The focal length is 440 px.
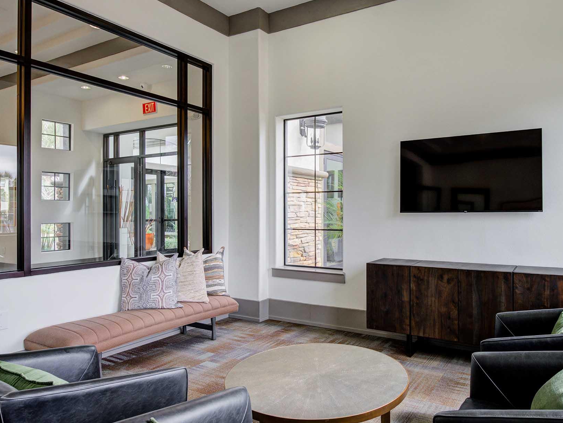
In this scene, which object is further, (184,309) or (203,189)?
(203,189)

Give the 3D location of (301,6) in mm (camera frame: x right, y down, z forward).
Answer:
(231, -2237, 4821)

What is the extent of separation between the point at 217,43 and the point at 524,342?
14.5 feet

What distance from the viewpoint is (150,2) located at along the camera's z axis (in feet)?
14.3

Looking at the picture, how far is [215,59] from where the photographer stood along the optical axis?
16.6 feet

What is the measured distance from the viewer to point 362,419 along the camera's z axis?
176 centimetres

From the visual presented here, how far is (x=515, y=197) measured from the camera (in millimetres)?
3437

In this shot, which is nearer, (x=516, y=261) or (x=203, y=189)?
(x=516, y=261)

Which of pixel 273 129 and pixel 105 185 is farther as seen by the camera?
pixel 273 129

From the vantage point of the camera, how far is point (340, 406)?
1831 millimetres

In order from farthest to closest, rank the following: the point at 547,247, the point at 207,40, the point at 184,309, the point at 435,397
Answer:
the point at 207,40
the point at 184,309
the point at 547,247
the point at 435,397

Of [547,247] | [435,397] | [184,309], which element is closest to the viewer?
[435,397]

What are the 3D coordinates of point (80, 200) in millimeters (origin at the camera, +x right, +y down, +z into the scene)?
(-1693, -86, 3931)

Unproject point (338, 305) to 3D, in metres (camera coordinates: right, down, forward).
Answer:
(0.60, 0.98, 4.48)

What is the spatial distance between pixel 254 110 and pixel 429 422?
12.0ft

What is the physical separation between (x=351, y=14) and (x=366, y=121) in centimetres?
114

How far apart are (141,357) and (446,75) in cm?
368

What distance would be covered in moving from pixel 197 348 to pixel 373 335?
1662 mm

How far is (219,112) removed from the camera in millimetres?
5099

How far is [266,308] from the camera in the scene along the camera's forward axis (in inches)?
197

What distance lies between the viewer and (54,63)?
12.1 feet

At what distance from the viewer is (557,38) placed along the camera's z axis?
3.34m

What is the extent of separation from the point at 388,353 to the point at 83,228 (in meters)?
2.83
